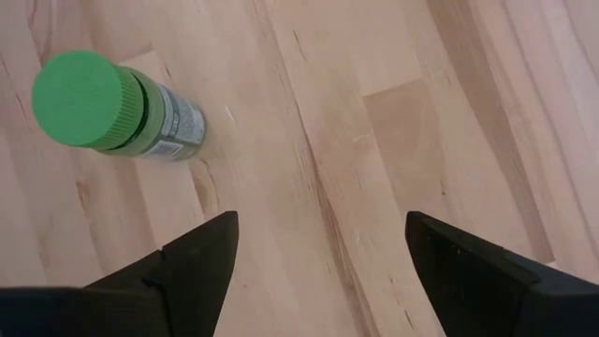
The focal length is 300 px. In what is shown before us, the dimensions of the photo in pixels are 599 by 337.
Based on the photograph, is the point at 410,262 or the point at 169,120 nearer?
the point at 169,120

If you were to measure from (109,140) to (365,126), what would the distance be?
0.517 feet

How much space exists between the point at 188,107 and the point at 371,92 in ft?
0.42

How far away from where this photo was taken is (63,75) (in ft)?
0.44

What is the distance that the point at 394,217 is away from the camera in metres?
0.21

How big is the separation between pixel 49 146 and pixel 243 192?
15.8 centimetres

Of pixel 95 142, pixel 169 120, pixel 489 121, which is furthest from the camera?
pixel 489 121

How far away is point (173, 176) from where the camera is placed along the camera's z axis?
226mm

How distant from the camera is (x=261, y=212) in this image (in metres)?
0.22

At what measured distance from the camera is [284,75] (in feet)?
0.73

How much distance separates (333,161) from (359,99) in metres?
0.05

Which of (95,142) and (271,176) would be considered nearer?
(95,142)

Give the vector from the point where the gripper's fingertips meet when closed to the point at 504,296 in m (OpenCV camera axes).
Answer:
(0.033, 0.008, -0.046)

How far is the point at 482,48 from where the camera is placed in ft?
0.70

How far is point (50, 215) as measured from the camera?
231mm

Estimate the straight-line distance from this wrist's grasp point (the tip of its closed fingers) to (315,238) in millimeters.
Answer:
113

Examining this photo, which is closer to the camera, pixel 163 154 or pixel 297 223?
pixel 163 154

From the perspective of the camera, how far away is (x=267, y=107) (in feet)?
0.73

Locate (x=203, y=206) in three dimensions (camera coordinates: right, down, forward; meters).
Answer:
(-0.069, 0.027, 0.224)

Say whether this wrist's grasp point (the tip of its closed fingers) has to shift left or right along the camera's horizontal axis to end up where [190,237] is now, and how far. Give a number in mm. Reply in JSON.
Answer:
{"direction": "left", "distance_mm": 40}

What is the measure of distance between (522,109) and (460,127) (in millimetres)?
45

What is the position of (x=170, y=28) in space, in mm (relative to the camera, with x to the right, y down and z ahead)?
(-96, -108, 229)

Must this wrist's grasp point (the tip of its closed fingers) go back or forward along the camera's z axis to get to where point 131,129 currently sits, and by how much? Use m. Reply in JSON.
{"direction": "forward", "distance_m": 0.035}

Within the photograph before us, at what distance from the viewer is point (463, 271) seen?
0.08m

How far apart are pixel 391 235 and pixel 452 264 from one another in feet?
0.45

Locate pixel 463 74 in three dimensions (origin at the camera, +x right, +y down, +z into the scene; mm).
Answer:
(118, -68, 214)

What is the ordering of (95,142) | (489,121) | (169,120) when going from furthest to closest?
1. (489,121)
2. (169,120)
3. (95,142)
